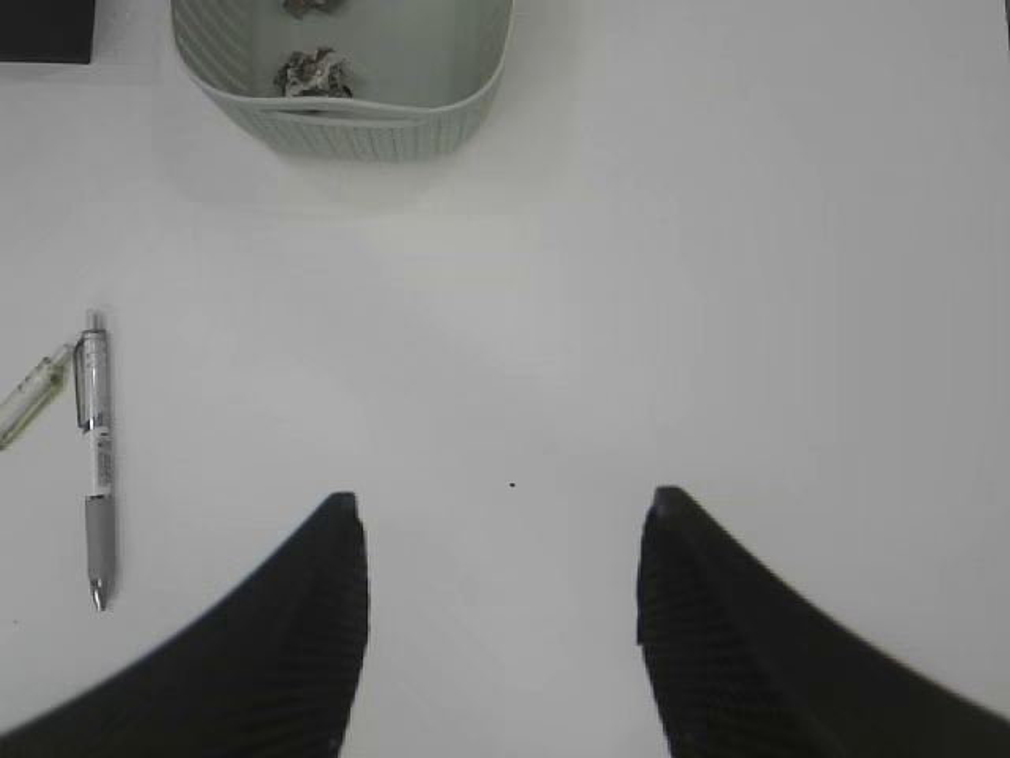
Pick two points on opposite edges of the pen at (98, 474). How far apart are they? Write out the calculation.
True span ≈ 14.9 cm
Edges: (88, 315), (107, 606)
Apparent span = √((107 − 88)² + (606 − 315)²) = 292 px
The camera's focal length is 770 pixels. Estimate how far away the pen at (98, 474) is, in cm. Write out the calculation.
Distance from the camera = focal length × true span / apparent span = 770 × 14.9 / 292 = 39.3 cm
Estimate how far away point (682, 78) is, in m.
0.448
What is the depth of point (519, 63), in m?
0.445
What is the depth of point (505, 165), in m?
0.436
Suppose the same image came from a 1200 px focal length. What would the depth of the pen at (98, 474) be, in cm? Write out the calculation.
Distance from the camera = focal length × true span / apparent span = 1200 × 14.9 / 292 = 61.2 cm
